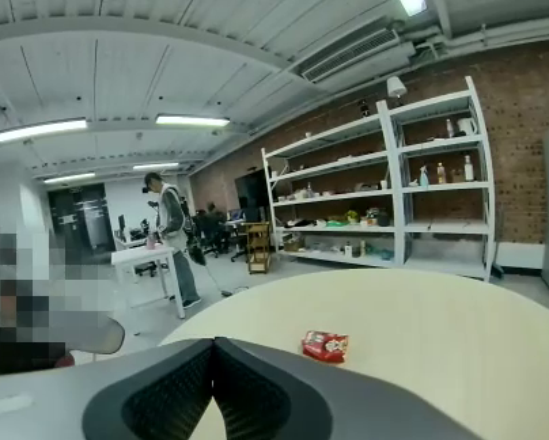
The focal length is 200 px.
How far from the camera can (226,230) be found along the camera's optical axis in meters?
4.782

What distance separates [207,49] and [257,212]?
2.975 metres

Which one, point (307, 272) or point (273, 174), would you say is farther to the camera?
point (273, 174)

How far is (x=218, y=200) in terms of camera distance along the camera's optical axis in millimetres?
5969

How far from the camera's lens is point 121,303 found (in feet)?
6.918

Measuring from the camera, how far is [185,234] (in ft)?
6.833

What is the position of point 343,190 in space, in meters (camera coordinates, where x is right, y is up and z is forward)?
(1.093, 0.464, 3.360)

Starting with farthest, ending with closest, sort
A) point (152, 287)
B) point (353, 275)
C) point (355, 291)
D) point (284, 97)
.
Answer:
point (284, 97), point (152, 287), point (353, 275), point (355, 291)

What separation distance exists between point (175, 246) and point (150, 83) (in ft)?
7.143

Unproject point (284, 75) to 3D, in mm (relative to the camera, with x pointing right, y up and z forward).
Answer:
(222, 1912, 2539)

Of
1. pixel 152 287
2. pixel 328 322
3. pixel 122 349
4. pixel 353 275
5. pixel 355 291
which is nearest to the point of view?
pixel 328 322

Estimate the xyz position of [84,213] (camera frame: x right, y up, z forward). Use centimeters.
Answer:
(-448.4, 25.3, 362.8)

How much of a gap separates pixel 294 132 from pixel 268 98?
0.785 metres

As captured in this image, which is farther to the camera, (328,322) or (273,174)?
(273,174)

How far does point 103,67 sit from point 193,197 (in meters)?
4.934

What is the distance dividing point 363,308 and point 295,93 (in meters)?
3.751

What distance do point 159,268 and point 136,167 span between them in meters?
3.315

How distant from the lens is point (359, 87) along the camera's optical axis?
280.8 centimetres

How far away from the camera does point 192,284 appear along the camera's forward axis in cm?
213.9

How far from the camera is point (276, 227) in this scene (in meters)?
3.626

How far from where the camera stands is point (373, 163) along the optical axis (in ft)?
9.684

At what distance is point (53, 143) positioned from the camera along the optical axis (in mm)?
2248

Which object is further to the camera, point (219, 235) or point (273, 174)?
point (219, 235)
